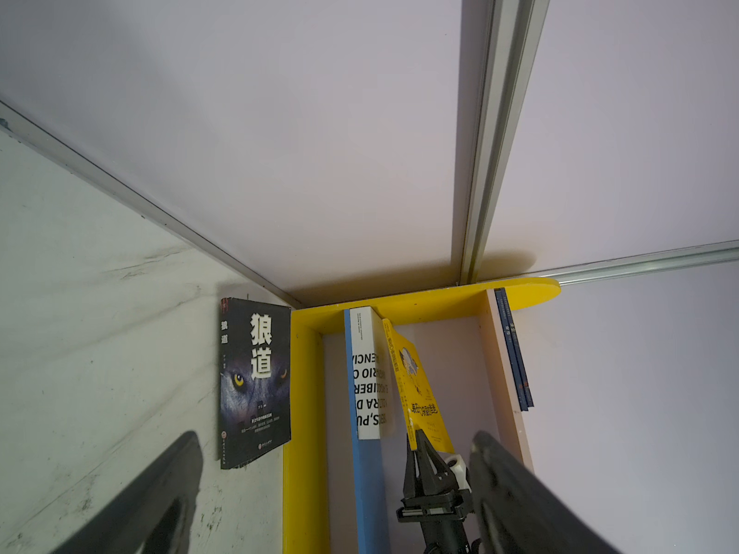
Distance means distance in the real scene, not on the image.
Going straight from the spot at [41, 221] to the spot at [534, 298] covers 75.1 cm.
As the crow flies, the spot at [410, 428] to the spot at [339, 279] is 31.3 cm.
The photo places the spot at [534, 298] at a depth of 67.2 cm.
The distance of the spot at [223, 438] from the spot at [224, 241] is about 26.9 cm.
Measured from the camera, the spot at [339, 279] is 68.1 cm away.
The spot at [224, 241] sits 48.0 cm from the camera.
The camera is separated from the spot at [255, 329] by 47.0 cm.
